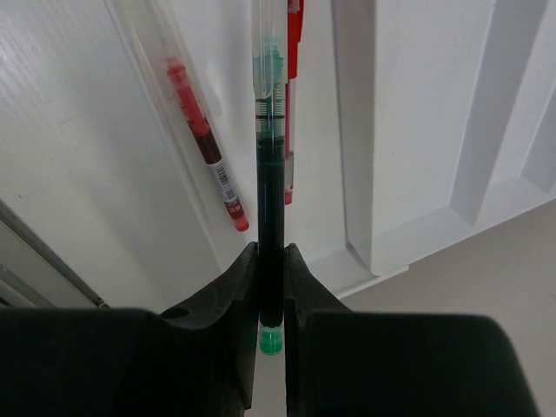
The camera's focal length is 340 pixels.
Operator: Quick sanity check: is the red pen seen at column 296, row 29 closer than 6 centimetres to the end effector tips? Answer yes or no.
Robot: No
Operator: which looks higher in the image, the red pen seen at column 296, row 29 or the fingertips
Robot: The red pen seen at column 296, row 29
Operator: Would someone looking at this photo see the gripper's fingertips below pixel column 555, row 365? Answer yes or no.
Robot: No
